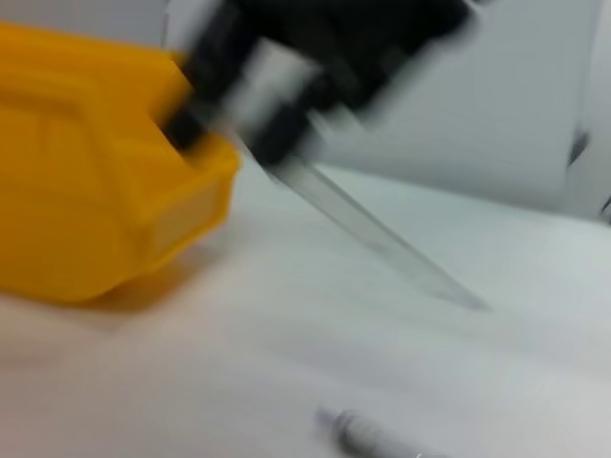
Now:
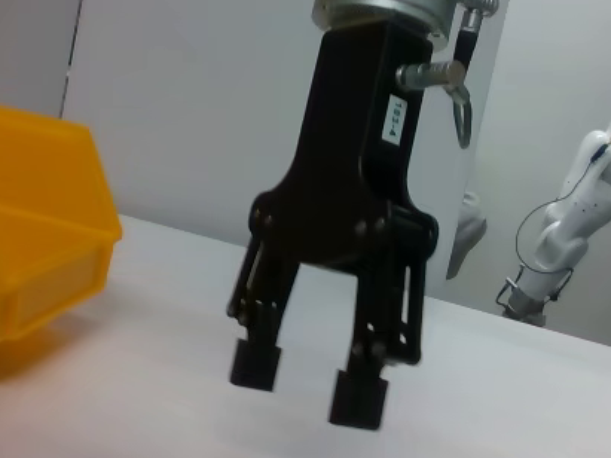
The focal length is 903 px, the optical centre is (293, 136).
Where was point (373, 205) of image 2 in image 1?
moved
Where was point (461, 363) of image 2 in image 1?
[590, 278]
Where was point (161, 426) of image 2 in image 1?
[299, 350]
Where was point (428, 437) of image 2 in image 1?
[567, 354]
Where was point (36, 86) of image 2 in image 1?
[137, 22]
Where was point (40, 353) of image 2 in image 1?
[173, 283]
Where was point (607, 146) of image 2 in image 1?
out of view
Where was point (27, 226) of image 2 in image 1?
[149, 161]
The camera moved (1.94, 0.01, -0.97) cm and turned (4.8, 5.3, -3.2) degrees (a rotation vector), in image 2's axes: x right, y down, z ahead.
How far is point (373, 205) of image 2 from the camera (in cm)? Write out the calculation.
Match in image 1: it moved, so can't triangulate
Estimated depth ≈ 37.4 cm
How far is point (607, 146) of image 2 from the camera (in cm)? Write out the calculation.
Match in image 1: out of view, so can't triangulate
Estimated depth ≈ 195.4 cm
